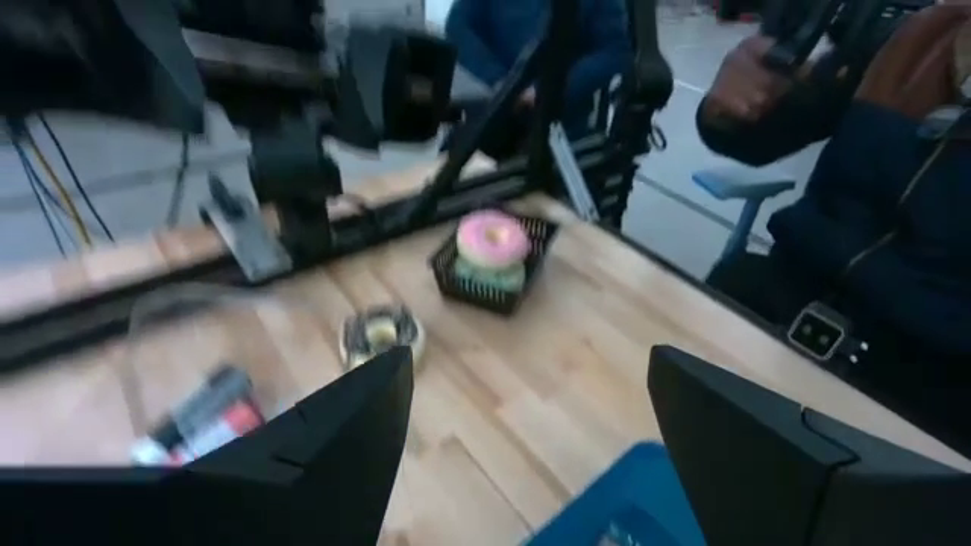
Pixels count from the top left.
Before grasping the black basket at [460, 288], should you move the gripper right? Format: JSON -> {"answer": false}
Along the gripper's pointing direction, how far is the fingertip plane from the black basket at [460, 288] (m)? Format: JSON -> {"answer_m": 0.41}
